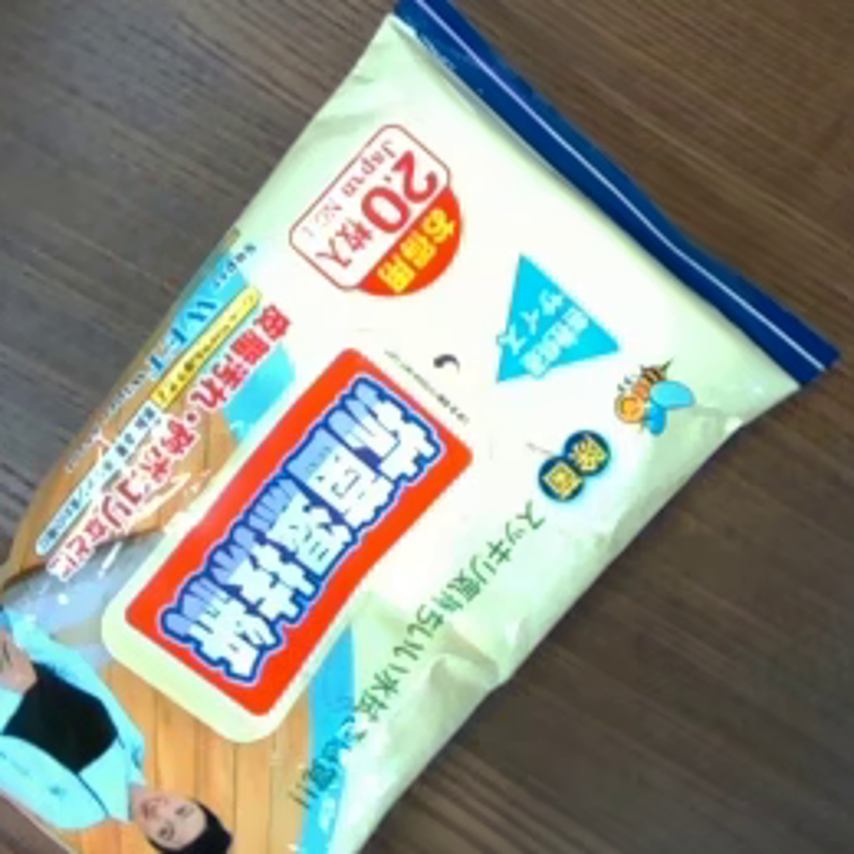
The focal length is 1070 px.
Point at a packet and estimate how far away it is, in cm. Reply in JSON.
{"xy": [451, 362], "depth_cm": 25.5}
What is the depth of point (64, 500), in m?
0.25
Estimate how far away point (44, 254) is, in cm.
28.3
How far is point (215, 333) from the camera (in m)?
0.25
